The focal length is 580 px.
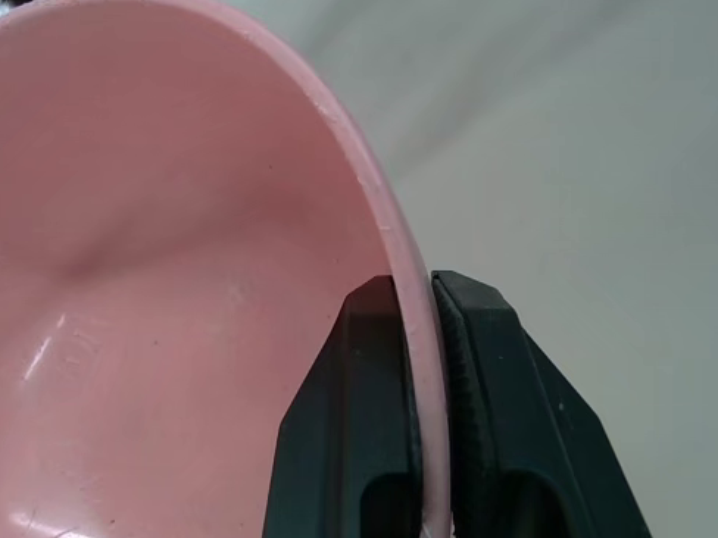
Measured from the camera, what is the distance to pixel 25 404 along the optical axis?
0.15 metres

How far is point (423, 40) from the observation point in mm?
226

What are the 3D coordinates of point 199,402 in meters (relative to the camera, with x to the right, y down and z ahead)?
(-0.036, 0.030, 0.132)

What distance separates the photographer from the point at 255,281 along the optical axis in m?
0.13

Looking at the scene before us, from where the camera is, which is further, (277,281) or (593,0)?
(593,0)

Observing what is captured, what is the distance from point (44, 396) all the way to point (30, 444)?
0.01 m

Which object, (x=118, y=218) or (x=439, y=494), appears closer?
(x=439, y=494)

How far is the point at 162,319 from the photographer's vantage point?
0.14 m

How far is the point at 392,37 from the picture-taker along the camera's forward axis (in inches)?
9.34

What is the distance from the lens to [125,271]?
0.469 ft

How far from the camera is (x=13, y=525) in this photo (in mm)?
139

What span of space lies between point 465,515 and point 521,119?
0.15 metres

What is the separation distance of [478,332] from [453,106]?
5.93 inches

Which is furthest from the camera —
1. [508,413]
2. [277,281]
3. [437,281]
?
[277,281]

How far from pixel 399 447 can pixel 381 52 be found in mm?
209

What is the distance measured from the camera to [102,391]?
143mm

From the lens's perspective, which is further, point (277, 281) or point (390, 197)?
point (277, 281)

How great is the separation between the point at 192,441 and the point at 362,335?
0.08 m

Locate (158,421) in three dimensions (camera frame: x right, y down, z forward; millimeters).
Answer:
(-47, 35, 136)

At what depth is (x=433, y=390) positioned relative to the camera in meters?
0.07

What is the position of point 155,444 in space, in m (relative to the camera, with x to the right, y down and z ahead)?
(-0.047, 0.040, 0.135)

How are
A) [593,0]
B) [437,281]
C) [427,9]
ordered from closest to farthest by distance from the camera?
[437,281], [593,0], [427,9]

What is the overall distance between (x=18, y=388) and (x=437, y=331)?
12.3cm
